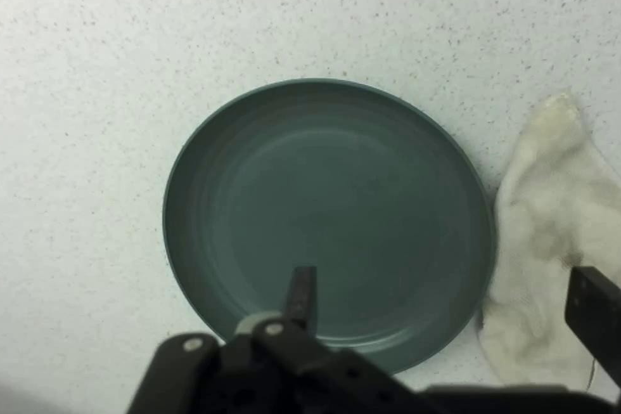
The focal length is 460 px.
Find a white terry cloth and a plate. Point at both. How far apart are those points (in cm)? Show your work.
White terry cloth: pixel (574, 219), depth ≈ 34.2 cm
Plate: pixel (324, 181), depth ≈ 36.1 cm
Gap in the image plane ≈ 18.7 cm
Depth gap = 36.1 − 34.2 = 1.9 cm
Straight-line distance = √(gap in the image plane² + depth gap²) = √(18.7² + 1.9²) = 18.8 cm
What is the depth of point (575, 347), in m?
0.351
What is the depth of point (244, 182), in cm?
37.0
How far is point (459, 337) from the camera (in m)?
0.406
